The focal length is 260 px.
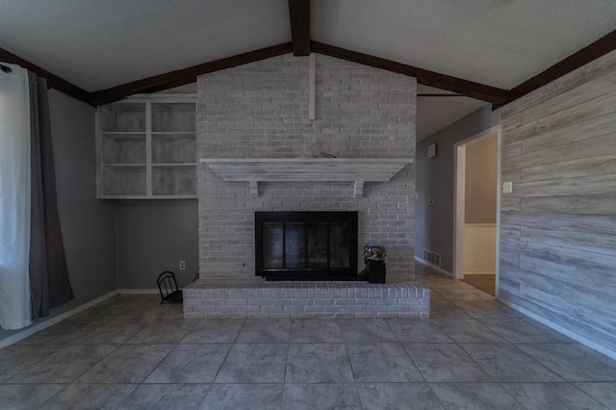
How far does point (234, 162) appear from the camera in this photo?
2.58 meters

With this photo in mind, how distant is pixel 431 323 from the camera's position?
8.01 feet

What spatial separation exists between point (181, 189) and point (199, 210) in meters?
0.54

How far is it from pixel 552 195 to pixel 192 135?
12.3 ft

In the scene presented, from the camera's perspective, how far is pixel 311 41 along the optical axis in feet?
9.03

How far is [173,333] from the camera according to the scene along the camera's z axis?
7.48 ft

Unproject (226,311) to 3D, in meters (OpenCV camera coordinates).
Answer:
(-0.81, 1.06, 2.58)

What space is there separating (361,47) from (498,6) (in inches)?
46.0

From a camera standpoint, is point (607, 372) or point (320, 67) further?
point (320, 67)

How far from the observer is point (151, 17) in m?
2.04

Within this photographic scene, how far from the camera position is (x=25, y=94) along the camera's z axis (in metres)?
2.11

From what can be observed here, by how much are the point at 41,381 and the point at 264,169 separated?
2.21 m

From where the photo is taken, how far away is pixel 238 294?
8.45 feet

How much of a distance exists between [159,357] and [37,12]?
259cm

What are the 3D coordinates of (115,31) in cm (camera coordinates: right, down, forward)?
(-156, -142, 211)

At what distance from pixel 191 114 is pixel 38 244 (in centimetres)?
197

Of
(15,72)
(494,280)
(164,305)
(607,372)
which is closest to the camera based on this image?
(607,372)

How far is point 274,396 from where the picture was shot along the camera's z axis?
153cm

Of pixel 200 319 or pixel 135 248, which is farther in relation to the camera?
pixel 135 248

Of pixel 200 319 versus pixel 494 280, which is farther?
pixel 494 280

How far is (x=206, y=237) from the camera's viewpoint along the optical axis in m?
2.91

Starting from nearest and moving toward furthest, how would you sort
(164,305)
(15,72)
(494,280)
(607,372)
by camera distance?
(607,372), (15,72), (164,305), (494,280)

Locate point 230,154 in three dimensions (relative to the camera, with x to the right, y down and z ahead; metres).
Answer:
(-0.86, -0.56, 2.87)
